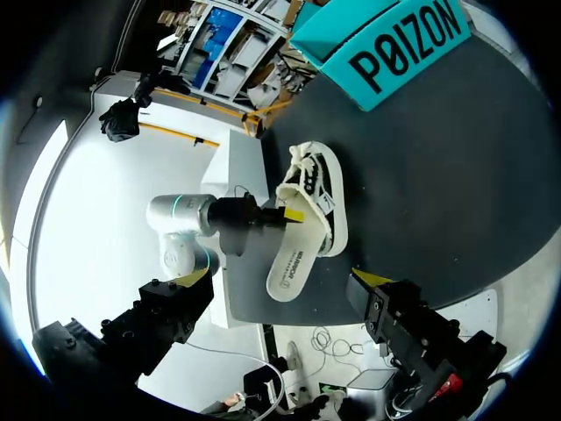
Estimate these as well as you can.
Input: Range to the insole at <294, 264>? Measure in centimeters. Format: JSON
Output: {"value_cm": 30.4}
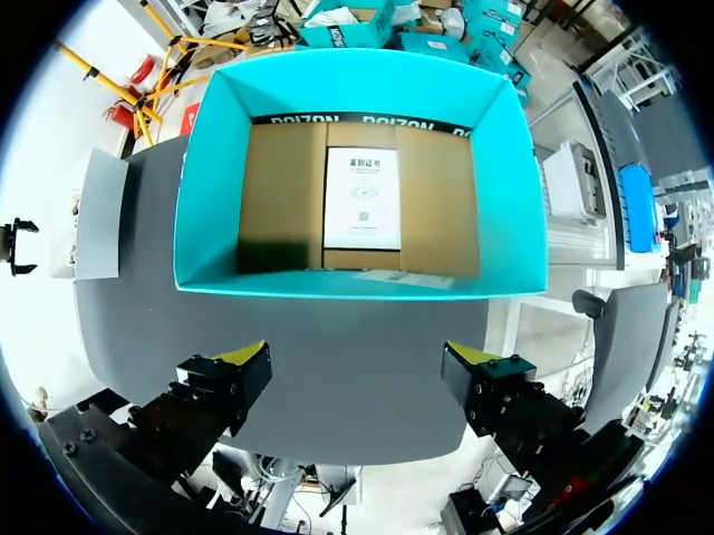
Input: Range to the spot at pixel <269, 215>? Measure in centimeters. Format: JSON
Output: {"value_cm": 34.2}
